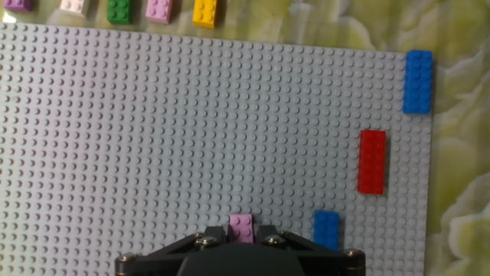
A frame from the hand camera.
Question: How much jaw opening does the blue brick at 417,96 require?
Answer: Around 19 millimetres.

